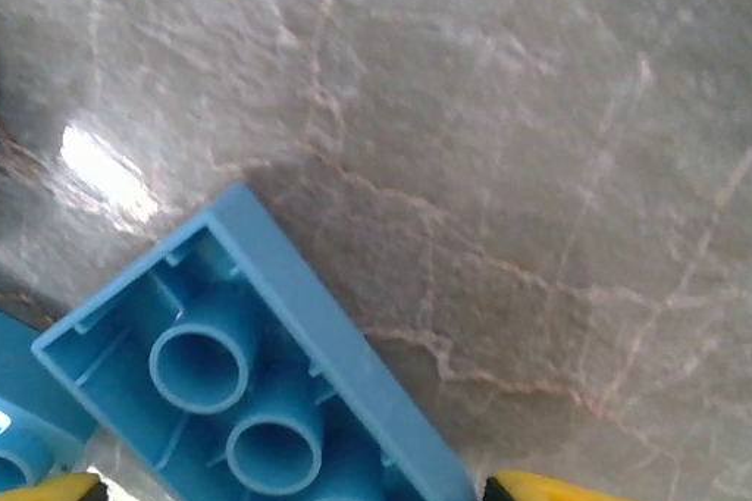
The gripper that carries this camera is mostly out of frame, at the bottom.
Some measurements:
Straight-line range from the fingertips to the upturned light blue lego at (287, 447): 1.6cm.
